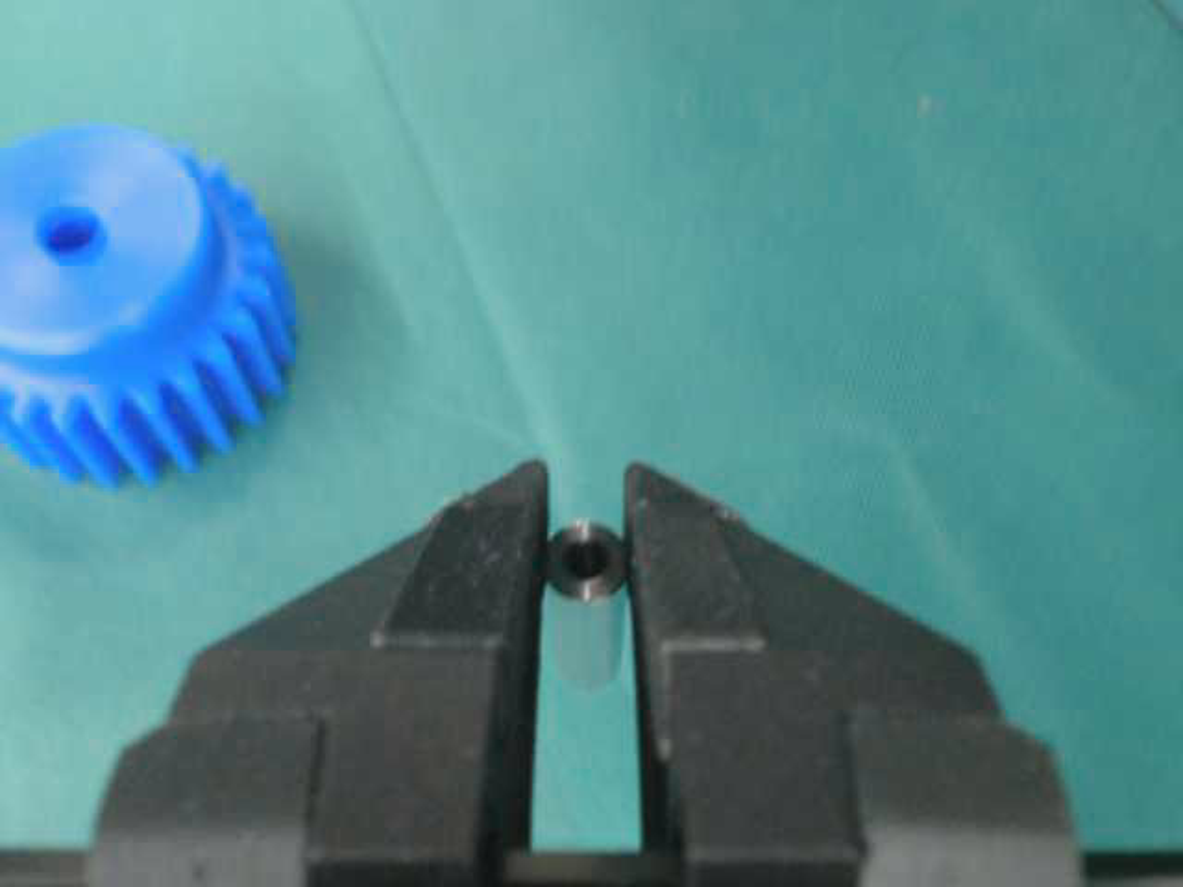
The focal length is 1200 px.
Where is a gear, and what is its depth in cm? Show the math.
Location: (150, 318)
Endpoints: (147, 135), (147, 481)
Apparent size = 481 − 135 = 346 px
True size ≈ 7.9 cm
Distance from the camera = focal length × true size / apparent size = 1200 × 7.9 / 346 = 27.4 cm
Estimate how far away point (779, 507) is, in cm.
28.0
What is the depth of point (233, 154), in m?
0.327
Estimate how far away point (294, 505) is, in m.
0.281
